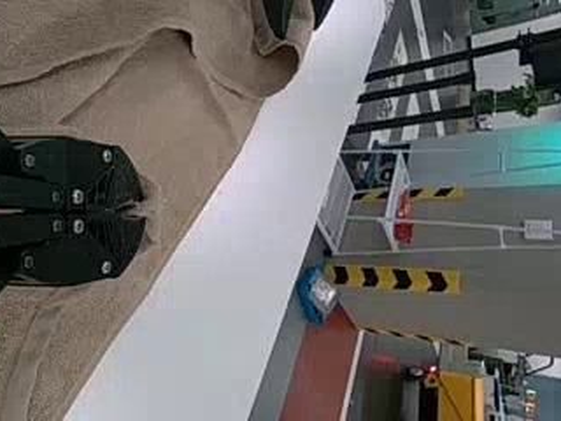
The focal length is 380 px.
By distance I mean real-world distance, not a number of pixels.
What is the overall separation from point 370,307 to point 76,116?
8.305 feet

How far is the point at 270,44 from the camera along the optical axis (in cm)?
43.9

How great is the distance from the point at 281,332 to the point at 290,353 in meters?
0.17

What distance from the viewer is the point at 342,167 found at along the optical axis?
2.60 m

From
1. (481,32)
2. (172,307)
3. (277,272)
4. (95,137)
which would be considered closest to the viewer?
(95,137)

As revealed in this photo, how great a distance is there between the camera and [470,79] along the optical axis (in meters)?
2.39

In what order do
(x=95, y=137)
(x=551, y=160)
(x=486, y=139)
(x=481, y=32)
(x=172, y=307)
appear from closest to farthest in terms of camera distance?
(x=95, y=137) → (x=172, y=307) → (x=551, y=160) → (x=486, y=139) → (x=481, y=32)

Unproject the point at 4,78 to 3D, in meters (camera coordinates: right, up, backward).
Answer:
(-0.163, 0.078, -0.219)

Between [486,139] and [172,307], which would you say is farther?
[486,139]

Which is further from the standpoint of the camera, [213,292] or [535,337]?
[535,337]

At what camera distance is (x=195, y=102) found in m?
0.36

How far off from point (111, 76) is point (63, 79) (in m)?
0.04

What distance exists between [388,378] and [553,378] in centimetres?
1127.0

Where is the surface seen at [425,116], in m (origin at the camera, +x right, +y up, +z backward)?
(0.859, 0.558, -2.275)

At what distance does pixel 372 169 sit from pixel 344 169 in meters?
0.33

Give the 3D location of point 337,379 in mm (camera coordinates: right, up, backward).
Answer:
(395, -1182, -2661)

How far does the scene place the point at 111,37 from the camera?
273 millimetres

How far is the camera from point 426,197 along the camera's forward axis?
2.50 metres

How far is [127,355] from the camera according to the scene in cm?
30.3

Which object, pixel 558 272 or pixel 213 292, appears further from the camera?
pixel 558 272

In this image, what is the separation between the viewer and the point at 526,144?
7.871 ft

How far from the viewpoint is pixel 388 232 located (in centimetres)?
212.1

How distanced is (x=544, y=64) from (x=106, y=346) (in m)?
2.28
